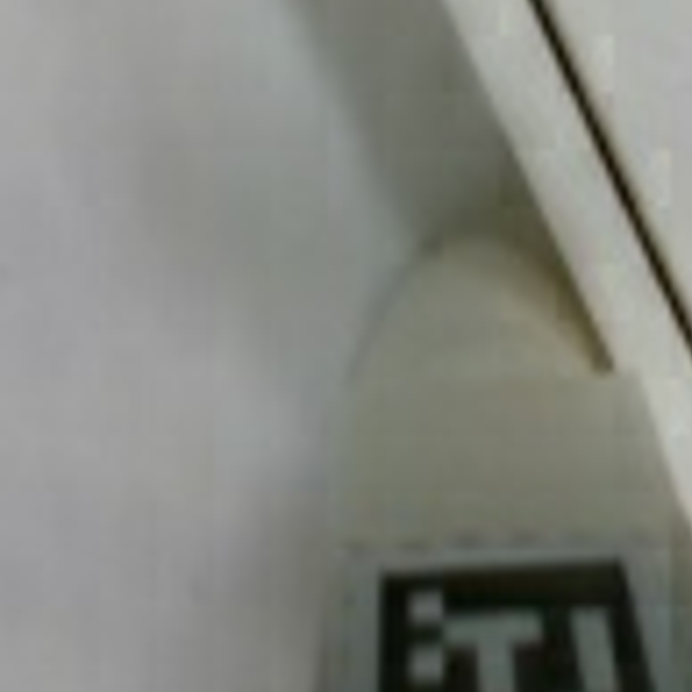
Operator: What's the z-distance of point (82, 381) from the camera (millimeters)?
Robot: It's roughly 143 millimeters from the lens.
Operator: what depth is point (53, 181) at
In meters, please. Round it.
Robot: It's 0.14 meters away.
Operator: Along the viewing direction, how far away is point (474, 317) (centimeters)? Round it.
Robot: Its depth is about 13 centimeters.
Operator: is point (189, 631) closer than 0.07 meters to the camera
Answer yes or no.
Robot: no
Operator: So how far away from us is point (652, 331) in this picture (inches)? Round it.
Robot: Close to 4 inches.
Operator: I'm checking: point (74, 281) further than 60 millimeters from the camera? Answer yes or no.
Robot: yes
